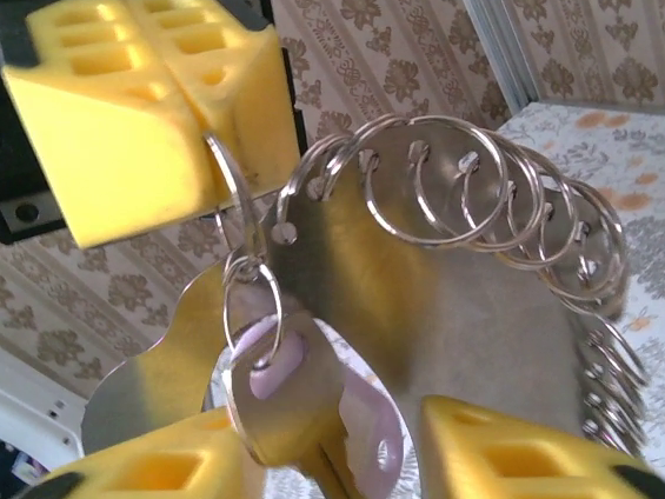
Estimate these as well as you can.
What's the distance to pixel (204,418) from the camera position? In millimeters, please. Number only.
81
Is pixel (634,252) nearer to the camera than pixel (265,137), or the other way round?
pixel (265,137)
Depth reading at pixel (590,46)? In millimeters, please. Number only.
649
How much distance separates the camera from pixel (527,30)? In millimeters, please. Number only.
733
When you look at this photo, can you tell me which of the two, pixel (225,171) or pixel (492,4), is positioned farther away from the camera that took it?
pixel (492,4)
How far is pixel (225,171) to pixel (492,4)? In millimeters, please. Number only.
820
